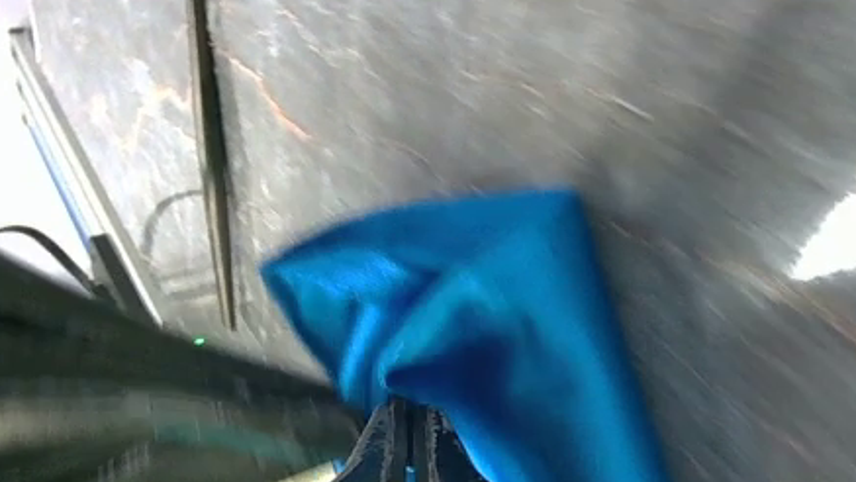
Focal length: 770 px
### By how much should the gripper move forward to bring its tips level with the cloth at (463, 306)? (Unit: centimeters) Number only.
1.0

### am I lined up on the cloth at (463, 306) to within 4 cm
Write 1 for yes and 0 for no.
1

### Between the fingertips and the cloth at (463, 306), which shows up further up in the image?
the cloth at (463, 306)

